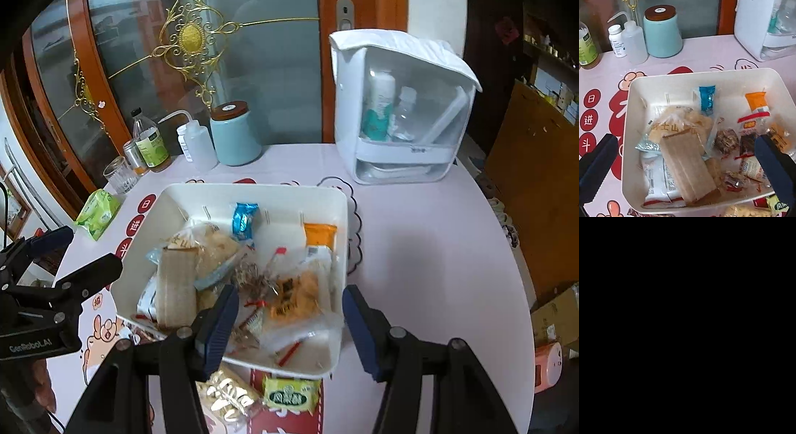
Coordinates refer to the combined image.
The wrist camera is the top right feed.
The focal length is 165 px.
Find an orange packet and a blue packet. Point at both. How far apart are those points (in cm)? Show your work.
Orange packet: at (756, 101), depth ≈ 34.8 cm
Blue packet: at (708, 98), depth ≈ 33.3 cm
Gap in the image plane ≈ 11.7 cm
Depth gap = 34.8 - 33.3 = 1.5 cm
Total distance = sqrt(gap in the image plane^2 + depth gap^2) = sqrt(11.7^2 + 1.5^2) = 11.8 cm
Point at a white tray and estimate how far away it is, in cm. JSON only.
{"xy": [704, 75], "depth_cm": 32.2}
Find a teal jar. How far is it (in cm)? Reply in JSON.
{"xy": [662, 32], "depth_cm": 41.2}
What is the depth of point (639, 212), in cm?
17.1
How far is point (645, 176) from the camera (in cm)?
26.1
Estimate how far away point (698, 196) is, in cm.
19.9
